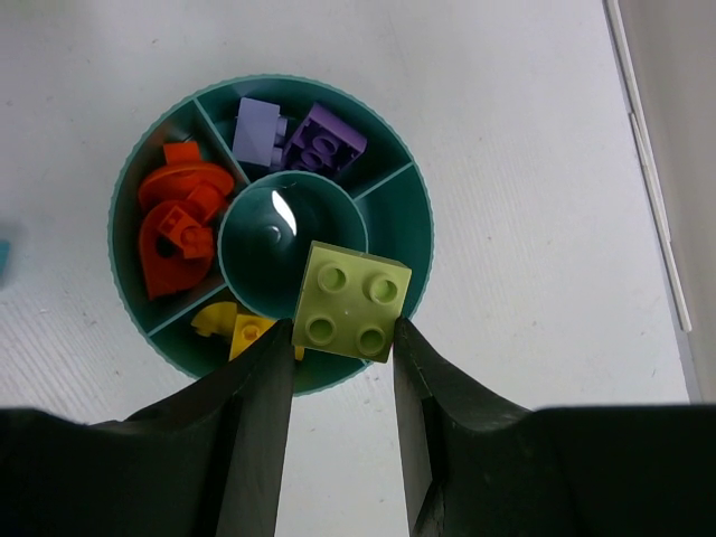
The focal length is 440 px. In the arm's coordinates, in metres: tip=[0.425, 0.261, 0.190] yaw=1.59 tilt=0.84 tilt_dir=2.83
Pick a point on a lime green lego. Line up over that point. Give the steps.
Lime green lego: pixel (354, 291)
Going straight down, the gripper lands at: (344, 328)
Offset right in the picture ≈ -0.001 m
Offset up in the picture ≈ 0.014 m
Picture right, in the arm's axes = (cos(yaw), sin(yaw)) = (cos(1.59), sin(1.59)) = (-0.019, 1.000)
Picture up, in the arm's axes = (-sin(yaw), cos(yaw)) = (-1.000, -0.019)
Move = offset right × picture right + offset up × picture up = -0.001 × (-0.019, 1.000) + 0.014 × (-1.000, -0.019) = (-0.014, -0.001) m
Goal = tip + move = (0.425, 0.261) + (-0.014, -0.001) = (0.411, 0.260) m
Distance to move = √((-0.014)² + (-0.001)²) = 0.014 m
Lined up to begin with (within 0.02 m)? 0.014 < 0.02, so yes
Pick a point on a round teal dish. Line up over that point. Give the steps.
Round teal dish: pixel (374, 209)
Going straight down, the gripper lands at: (344, 328)
Offset right in the picture ≈ 0.056 m
Offset up in the picture ≈ 0.045 m
Picture right, in the arm's axes = (cos(yaw), sin(yaw)) = (cos(1.59), sin(1.59)) = (-0.019, 1.000)
Picture up, in the arm's axes = (-sin(yaw), cos(yaw)) = (-1.000, -0.019)
Move = offset right × picture right + offset up × picture up = 0.056 × (-0.019, 1.000) + 0.045 × (-1.000, -0.019) = (-0.046, 0.055) m
Goal = tip + move = (0.425, 0.261) + (-0.046, 0.055) = (0.379, 0.316) m
Distance to move = √((-0.046)² + 0.055²) = 0.072 m
Lined up to begin with (within 0.02 m)? 0.072 ≥ 0.02, so no
